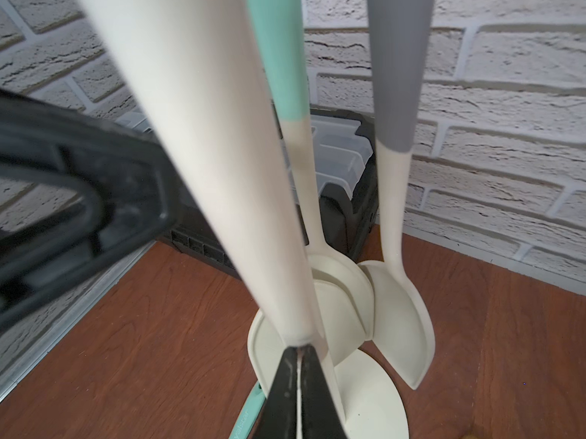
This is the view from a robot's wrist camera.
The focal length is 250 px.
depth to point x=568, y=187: 0.27 m
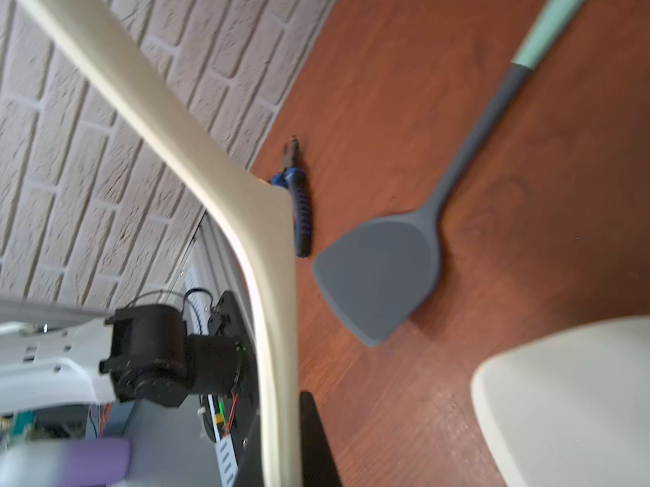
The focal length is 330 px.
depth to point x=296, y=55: 0.53 m
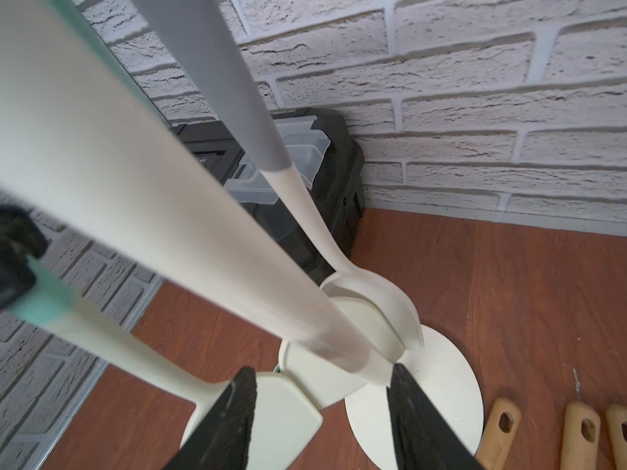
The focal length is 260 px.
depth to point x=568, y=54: 0.22 m
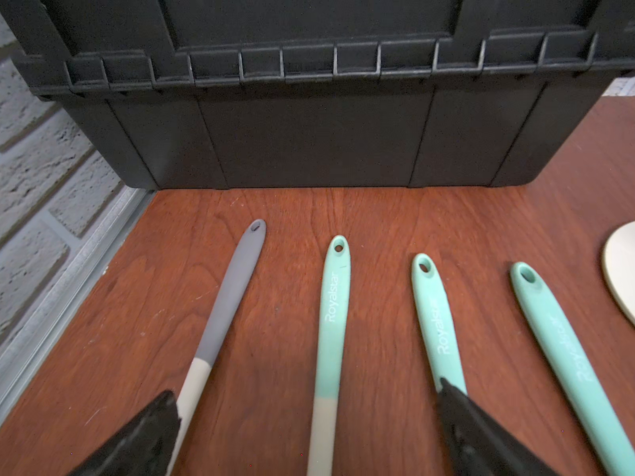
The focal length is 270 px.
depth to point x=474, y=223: 0.23 m
